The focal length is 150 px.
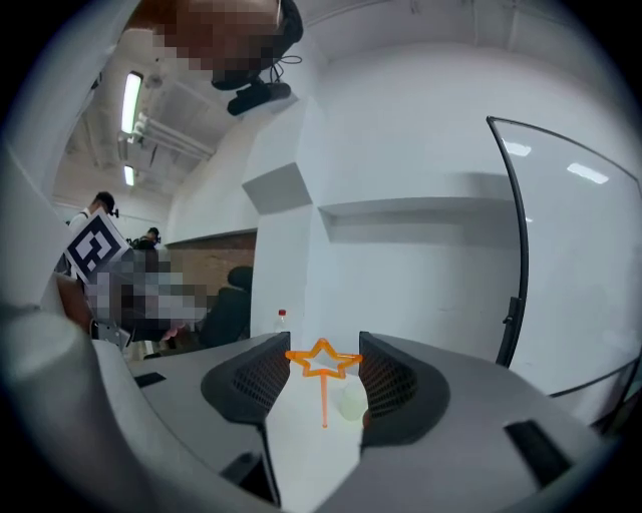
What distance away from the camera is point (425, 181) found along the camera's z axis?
51.7 cm

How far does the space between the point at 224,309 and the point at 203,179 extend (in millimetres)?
2174

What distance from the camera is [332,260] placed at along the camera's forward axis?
33.11 inches

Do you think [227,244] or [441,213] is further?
[227,244]

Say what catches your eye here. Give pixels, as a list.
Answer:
- pale cup [351,404]
- star stick [323,394]

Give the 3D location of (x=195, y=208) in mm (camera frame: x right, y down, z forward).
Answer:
(-1938, -704, 1840)

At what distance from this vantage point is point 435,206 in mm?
577

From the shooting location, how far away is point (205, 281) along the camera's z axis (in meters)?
1.69

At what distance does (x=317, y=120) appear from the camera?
72.2cm

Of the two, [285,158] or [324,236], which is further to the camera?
[324,236]

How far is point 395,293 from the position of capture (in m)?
0.67

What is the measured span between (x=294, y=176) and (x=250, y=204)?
64.3 centimetres

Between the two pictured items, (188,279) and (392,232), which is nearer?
(392,232)

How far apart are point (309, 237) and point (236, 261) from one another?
1032mm

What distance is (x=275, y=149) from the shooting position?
680 millimetres

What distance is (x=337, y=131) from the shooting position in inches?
29.81

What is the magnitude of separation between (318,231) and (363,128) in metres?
0.64

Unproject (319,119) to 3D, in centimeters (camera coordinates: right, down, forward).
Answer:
(-2.4, -82.5, 74.0)
